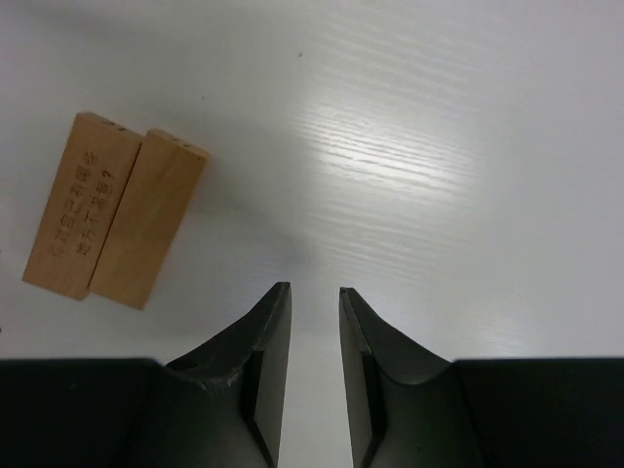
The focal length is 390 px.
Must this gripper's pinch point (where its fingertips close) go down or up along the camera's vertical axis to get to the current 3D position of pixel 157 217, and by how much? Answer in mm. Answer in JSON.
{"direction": "up", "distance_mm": 30}

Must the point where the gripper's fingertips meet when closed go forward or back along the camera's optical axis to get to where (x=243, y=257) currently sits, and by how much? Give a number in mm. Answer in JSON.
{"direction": "forward", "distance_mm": 30}

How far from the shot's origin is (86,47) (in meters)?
0.146

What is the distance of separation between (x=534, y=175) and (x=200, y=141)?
0.156 m

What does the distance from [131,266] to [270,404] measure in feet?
0.331

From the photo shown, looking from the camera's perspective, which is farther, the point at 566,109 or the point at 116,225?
the point at 566,109

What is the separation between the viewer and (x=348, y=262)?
18.6 cm

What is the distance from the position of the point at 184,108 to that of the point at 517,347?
0.691 ft

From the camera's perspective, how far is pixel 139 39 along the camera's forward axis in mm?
147

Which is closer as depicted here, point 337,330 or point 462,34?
point 462,34

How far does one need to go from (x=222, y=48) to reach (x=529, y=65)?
133 millimetres

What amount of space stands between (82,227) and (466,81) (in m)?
0.173

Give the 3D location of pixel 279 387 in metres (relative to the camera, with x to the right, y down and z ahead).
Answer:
(-0.012, 0.044, 0.114)

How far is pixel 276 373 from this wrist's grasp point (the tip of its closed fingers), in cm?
4.9

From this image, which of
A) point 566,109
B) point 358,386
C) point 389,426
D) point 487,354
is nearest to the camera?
point 389,426

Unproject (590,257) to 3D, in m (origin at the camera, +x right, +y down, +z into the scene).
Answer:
(0.144, 0.010, 0.202)

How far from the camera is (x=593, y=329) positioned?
0.217 meters

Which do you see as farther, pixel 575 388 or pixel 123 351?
pixel 123 351

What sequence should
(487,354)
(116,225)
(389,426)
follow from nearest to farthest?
(389,426) < (116,225) < (487,354)

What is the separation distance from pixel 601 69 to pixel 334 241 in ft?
0.472

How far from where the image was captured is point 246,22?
150mm

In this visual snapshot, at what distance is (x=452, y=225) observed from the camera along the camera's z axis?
0.614 ft

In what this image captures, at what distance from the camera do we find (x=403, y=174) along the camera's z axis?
0.578ft

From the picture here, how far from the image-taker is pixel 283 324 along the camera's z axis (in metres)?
0.121

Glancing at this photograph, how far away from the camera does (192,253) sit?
17.6 centimetres

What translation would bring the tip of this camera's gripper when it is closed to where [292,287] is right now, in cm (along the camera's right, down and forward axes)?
(-1.0, 0.2, 3.8)

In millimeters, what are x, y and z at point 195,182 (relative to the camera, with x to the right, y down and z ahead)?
(-50, -23, 155)
